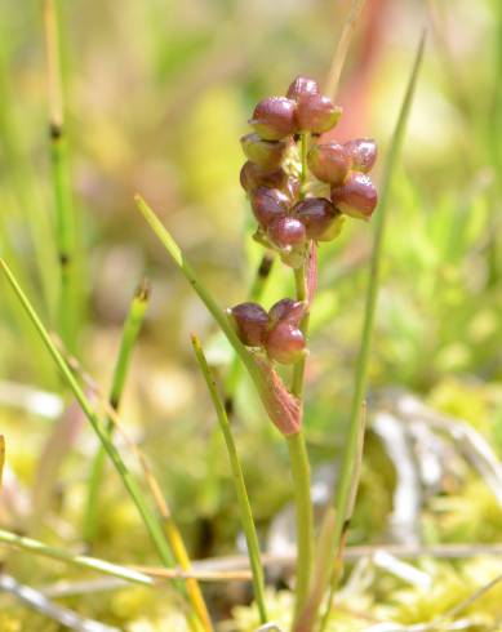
please estimate depth for the flowering plant stem at 300,446
18.6 cm.
How far apart, point to point, are the green unripe fruit at 265,151 and the thin reed stem at 236,480?
4.1 cm.
Along the viewing direction, how far away is the green unripe fruit at 265,151?
18.0 cm.
Compared with the purple seed pod at 356,196, is point 325,306 farther from the camera? Answer yes or no.
Yes.
How far from the camera would you say point 298,106 is?
17.8 cm.
Please verify whether the lens is less than 41 cm from the reddish purple fruit cluster at 284,169. Answer yes or no.
Yes.
Estimate how far from the lens the thin reed stem at 236,480 is.
18.8 cm.
